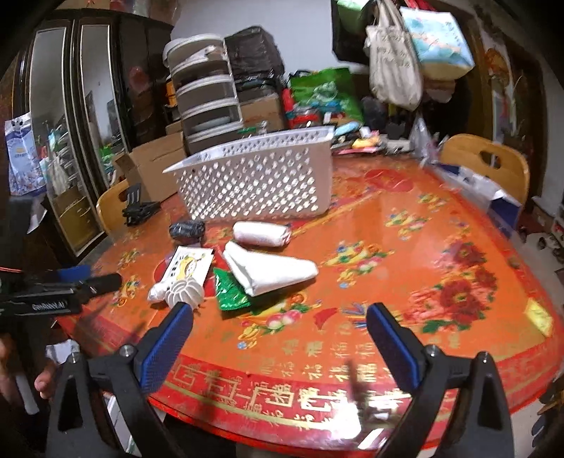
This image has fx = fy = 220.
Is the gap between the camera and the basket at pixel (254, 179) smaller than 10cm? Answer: no
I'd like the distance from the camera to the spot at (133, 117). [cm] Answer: 85.9cm
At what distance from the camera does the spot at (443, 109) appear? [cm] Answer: 66.8cm
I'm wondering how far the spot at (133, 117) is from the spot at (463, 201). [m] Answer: 1.442m
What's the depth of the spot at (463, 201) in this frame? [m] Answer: 0.306m
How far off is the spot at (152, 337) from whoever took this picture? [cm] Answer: 7.5cm
